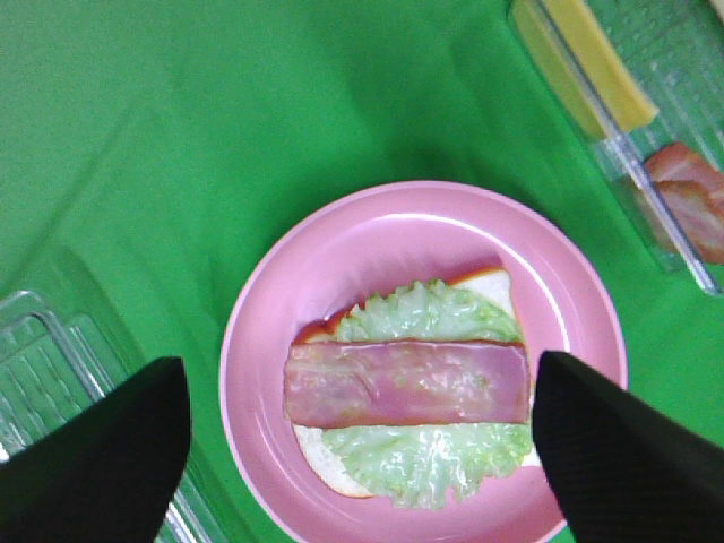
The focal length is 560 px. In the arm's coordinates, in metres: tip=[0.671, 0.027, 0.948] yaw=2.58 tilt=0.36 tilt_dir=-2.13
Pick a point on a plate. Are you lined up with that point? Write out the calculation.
Plate: pixel (386, 236)
Spot straight below the gripper: (353, 307)
Gap right in the image ≈ 0.018 m
Gap up in the image ≈ 0.037 m
Image right, in the arm's axes = (cos(yaw), sin(yaw)) = (cos(2.58), sin(2.58)) = (-0.846, 0.533)
Image up, in the arm's axes = (-sin(yaw), cos(yaw)) = (-0.533, -0.846)
Move = gap right × image right + gap up × image up = 0.018 × (-0.846, 0.533) + 0.037 × (-0.533, -0.846) = (-0.035, -0.022) m
Target = tip + move = (0.671, 0.027) + (-0.035, -0.022) = (0.636, 0.005) m
Length of the move = √((-0.035)² + (-0.022)²) = 0.041 m
Lined up (within 0.02 m)? 0.041 ≥ 0.02, so no
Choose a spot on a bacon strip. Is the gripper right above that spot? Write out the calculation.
Bacon strip: pixel (396, 384)
Spot straight below the gripper: (353, 307)
Gap right in the image ≈ 0.023 m
Gap up in the image ≈ -0.039 m
Image right, in the arm's axes = (cos(yaw), sin(yaw)) = (cos(2.58), sin(2.58)) = (-0.846, 0.533)
Image up, in the arm's axes = (-sin(yaw), cos(yaw)) = (-0.533, -0.846)
Move = gap right × image right + gap up × image up = 0.023 × (-0.846, 0.533) + (-0.039) × (-0.533, -0.846) = (0.001, 0.045) m
Target = tip + move = (0.671, 0.027) + (0.001, 0.045) = (0.672, 0.072) m
Length of the move = √(0.001² + 0.045²) = 0.045 m
Lined up (within 0.02 m)? 0.045 ≥ 0.02, so no
